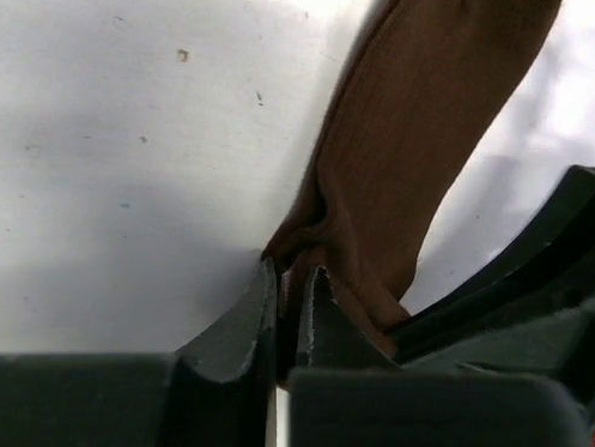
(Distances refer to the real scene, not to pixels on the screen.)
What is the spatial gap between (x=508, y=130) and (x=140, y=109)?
184 millimetres

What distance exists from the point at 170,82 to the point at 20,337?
0.072m

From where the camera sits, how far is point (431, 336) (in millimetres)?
186

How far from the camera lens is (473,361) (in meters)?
0.168

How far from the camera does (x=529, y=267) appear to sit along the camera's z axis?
0.183 meters

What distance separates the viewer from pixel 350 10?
0.470 feet

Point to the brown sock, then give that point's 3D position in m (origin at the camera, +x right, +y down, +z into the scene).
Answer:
[438, 133], at (0.056, -0.036, 0.184)

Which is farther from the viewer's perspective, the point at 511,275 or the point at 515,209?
the point at 515,209

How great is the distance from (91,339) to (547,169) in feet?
0.853

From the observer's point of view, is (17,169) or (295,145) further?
(295,145)

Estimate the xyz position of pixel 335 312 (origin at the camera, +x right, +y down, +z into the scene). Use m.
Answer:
(0.008, 0.019, 0.102)

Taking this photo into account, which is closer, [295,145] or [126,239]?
[126,239]

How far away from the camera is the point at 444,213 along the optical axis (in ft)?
0.712

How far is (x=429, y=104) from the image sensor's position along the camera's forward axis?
0.579 ft

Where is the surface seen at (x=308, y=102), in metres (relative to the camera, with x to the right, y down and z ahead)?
(0.003, -0.038, 0.145)

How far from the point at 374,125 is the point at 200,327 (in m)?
0.089

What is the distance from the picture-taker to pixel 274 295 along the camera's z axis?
0.374ft

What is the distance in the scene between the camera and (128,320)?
5.20 inches
